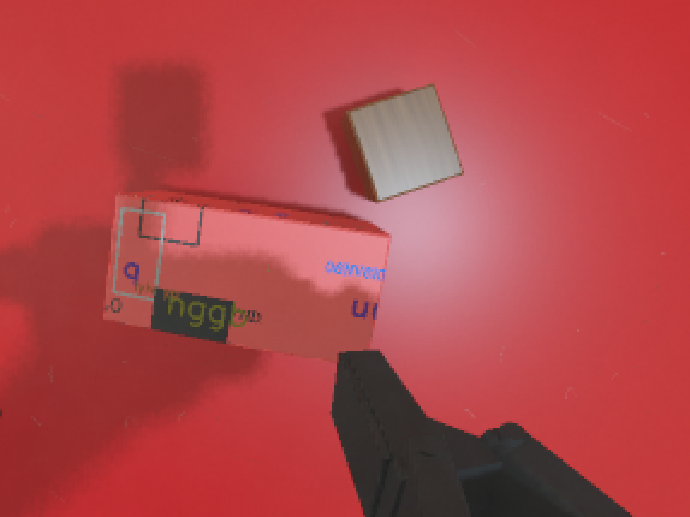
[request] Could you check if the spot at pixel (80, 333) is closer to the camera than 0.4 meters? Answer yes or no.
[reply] yes
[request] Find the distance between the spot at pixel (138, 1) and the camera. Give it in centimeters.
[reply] Its depth is about 19.2 centimeters.
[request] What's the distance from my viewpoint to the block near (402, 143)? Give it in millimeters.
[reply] 177 millimeters or so.
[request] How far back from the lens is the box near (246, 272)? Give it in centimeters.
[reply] About 16.0 centimeters.
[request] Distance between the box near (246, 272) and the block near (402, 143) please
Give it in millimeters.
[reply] It comes to 69 millimeters.
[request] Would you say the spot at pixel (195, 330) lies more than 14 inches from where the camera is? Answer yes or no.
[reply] no
